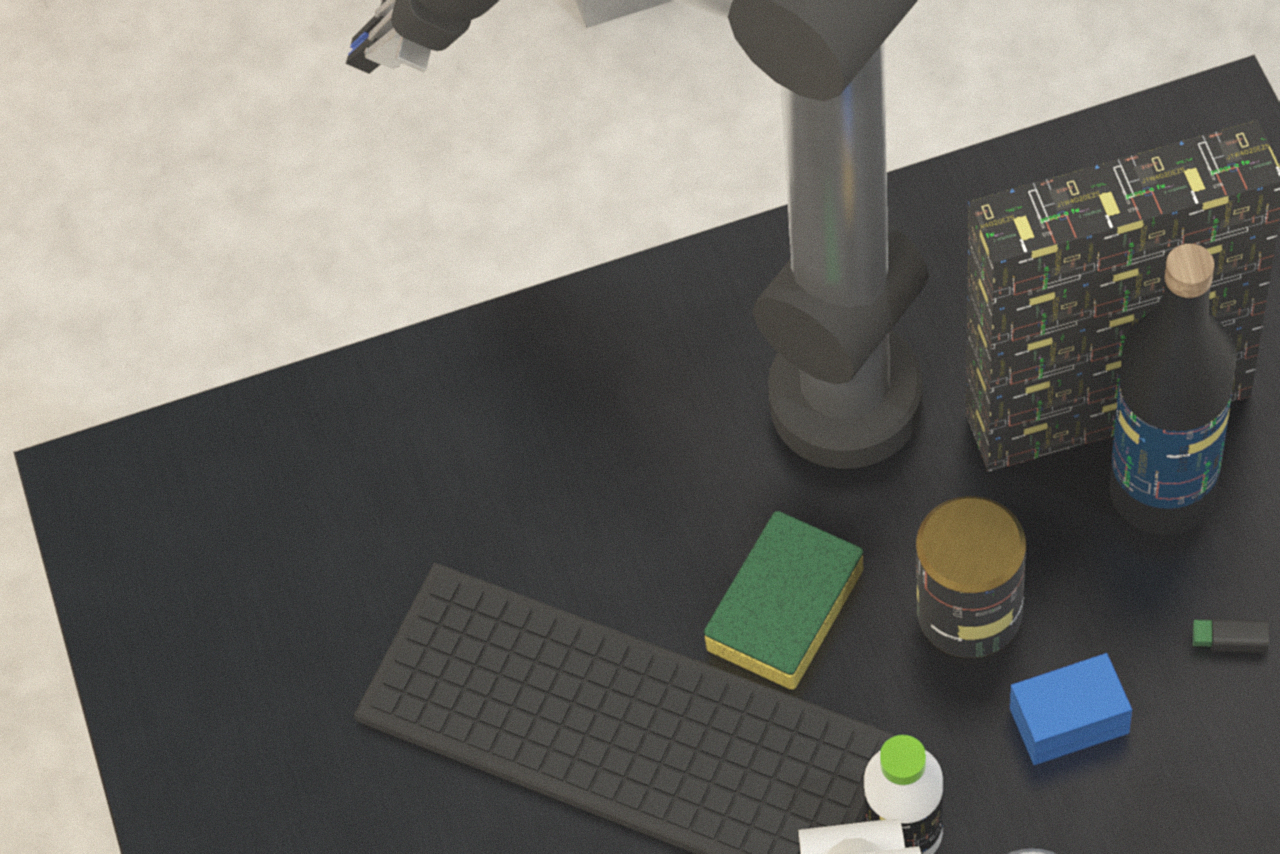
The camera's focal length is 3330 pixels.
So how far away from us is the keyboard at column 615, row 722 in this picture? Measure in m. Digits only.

2.31

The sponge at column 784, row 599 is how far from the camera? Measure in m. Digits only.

2.34

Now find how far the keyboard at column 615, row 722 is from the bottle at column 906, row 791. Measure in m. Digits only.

0.24

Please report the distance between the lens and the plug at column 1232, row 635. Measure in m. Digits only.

2.31

